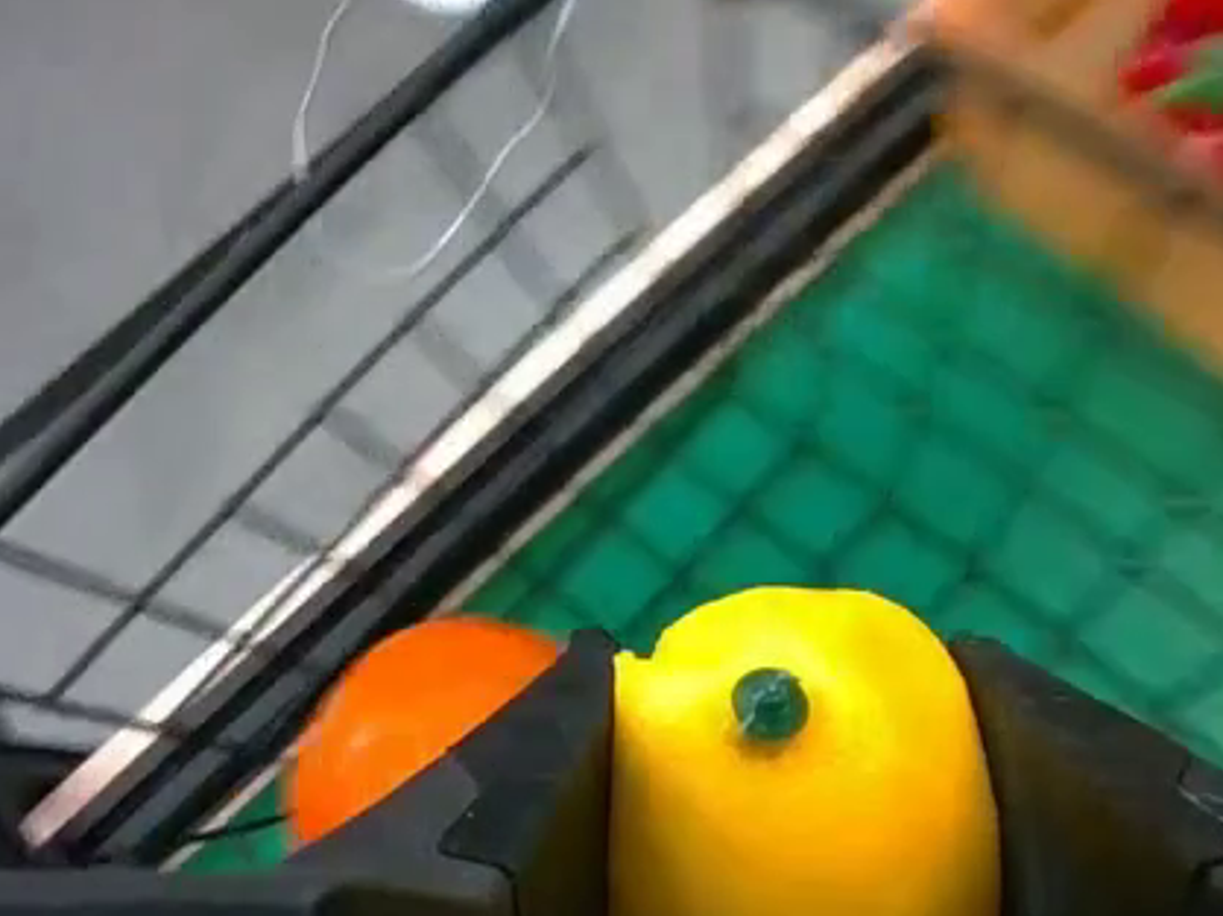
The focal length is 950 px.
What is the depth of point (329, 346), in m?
1.354
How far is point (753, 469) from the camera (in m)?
0.262
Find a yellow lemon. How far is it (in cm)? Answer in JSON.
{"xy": [782, 809], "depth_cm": 8.1}
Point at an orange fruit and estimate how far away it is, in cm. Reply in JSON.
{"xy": [419, 703], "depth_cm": 18.2}
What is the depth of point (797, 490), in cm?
25.8
